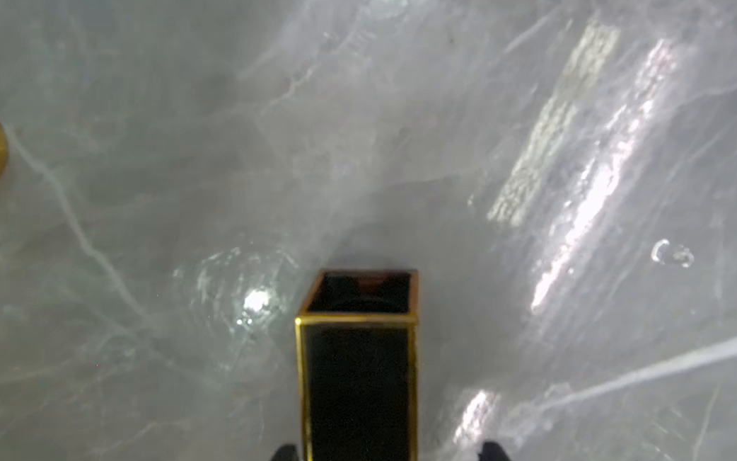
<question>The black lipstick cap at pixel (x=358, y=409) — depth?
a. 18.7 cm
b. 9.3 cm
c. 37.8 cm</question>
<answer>b</answer>
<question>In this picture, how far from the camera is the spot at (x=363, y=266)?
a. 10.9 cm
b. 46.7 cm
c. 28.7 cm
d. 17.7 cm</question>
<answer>a</answer>
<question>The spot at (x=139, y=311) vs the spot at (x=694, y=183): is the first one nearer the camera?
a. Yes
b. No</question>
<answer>b</answer>
